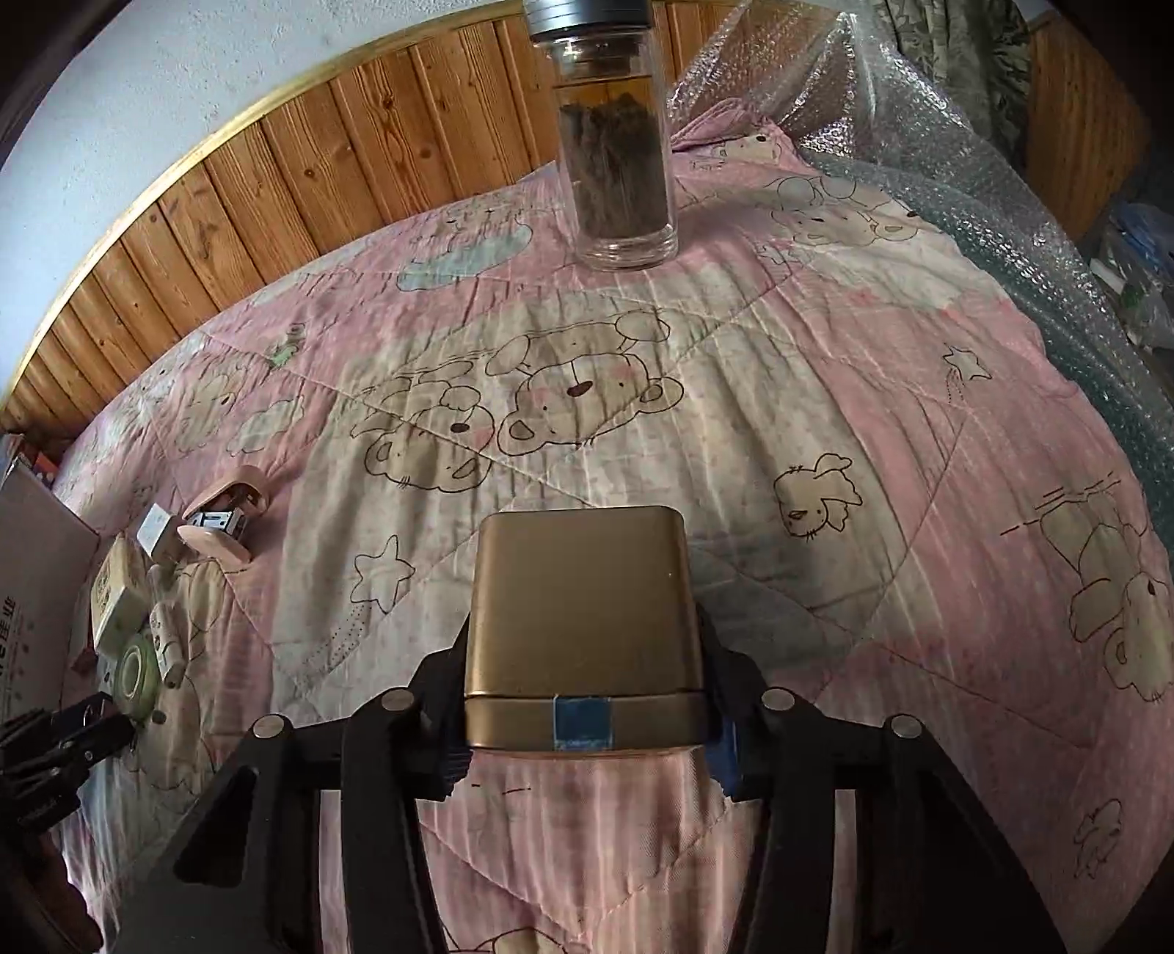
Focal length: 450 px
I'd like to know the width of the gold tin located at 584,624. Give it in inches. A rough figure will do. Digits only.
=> 2
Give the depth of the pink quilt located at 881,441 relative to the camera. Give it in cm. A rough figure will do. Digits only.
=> 15
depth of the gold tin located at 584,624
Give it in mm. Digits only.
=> 88
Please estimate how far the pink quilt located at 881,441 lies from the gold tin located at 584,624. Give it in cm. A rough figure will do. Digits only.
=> 14
